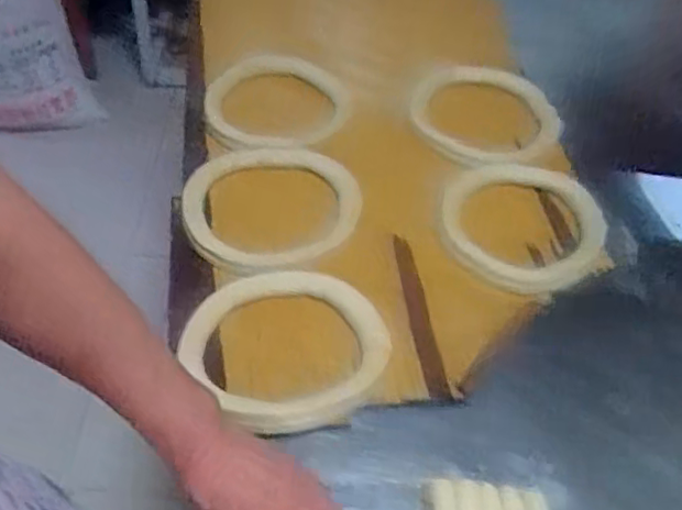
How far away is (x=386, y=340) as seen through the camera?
0.624 m

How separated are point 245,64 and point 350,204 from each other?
11.89 inches

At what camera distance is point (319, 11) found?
3.705 ft

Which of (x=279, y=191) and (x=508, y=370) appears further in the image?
(x=279, y=191)

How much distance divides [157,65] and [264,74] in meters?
1.313

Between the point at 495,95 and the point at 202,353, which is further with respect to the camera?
the point at 495,95

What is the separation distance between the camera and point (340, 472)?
54.6cm

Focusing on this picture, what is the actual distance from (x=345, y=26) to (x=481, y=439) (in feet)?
2.237

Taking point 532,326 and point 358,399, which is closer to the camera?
point 358,399

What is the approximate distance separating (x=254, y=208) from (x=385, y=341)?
0.870 ft

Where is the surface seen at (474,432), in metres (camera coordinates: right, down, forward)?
(0.114, 0.152, 0.592)

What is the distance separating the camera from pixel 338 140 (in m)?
0.890

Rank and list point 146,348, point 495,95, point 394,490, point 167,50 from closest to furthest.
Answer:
point 146,348 → point 394,490 → point 495,95 → point 167,50

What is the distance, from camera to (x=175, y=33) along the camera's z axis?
2022mm

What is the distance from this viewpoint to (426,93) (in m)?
0.999

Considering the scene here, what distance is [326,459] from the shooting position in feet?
1.809

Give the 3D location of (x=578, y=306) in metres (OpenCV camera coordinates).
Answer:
(0.237, 0.051, 0.698)

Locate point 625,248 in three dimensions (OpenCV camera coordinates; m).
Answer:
(0.299, -0.006, 0.736)

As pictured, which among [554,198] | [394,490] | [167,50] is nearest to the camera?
[394,490]

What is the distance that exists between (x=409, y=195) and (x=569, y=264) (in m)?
0.237

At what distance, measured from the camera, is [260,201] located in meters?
0.798

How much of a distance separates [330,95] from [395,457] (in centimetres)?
48.3

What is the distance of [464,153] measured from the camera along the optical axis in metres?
0.831
